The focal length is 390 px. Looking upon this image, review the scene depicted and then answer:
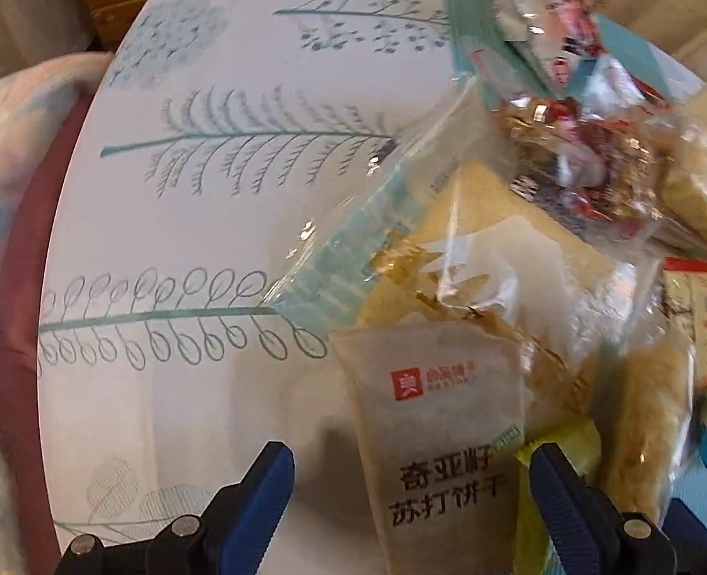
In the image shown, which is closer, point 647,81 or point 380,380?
point 380,380

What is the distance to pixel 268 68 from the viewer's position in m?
0.181

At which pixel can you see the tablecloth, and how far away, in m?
(208, 224), 0.159 m

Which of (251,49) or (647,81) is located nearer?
(251,49)

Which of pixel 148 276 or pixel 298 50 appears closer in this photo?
pixel 148 276

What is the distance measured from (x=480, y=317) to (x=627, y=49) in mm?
338

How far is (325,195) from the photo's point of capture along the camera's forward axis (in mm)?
168

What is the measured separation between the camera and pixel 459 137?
15.0cm

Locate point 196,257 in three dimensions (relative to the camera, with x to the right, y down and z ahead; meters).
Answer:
(-0.066, -0.014, 0.155)

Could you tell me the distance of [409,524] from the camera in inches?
4.63

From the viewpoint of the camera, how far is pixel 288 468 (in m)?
0.108

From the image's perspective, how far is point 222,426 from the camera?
5.55 inches

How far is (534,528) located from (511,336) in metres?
0.076

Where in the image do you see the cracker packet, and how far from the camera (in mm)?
(442, 470), 118 mm

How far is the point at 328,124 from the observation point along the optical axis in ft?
0.579

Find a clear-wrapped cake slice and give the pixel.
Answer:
[492, 249]

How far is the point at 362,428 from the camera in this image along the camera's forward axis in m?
0.115

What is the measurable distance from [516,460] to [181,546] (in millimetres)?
113

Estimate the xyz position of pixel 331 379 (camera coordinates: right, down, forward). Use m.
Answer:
(-0.009, 0.036, 0.150)

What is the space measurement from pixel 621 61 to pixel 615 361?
0.919 feet
